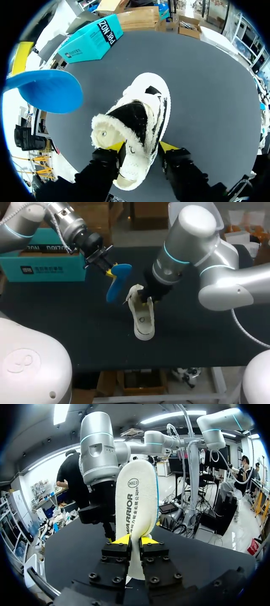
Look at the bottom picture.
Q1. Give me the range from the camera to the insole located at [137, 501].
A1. 12.2 cm

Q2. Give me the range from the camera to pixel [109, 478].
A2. 19.6 cm

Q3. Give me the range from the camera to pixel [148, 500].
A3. 11.5 cm

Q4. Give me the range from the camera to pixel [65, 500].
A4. 296.1 cm

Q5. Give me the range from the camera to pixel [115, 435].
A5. 404.1 cm

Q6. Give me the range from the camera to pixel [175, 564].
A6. 22.6 cm

